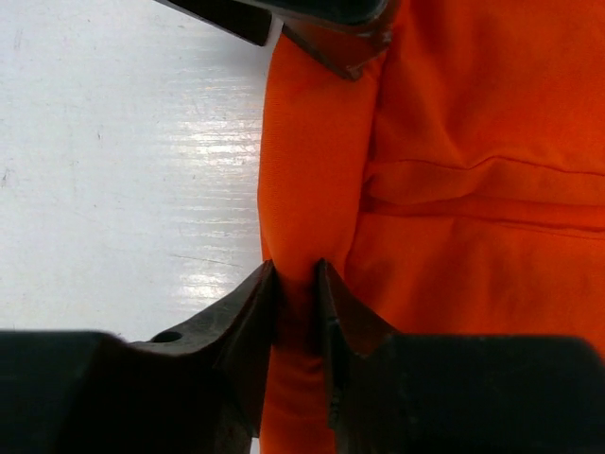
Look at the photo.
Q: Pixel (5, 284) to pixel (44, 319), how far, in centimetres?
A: Around 2.5 cm, point to point.
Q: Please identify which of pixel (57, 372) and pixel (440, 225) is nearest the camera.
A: Pixel (57, 372).
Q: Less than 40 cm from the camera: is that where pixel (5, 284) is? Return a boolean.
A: True
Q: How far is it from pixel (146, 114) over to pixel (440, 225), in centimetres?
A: Straight line: 13.0 cm.
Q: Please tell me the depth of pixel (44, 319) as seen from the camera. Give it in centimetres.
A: About 17.3 cm.
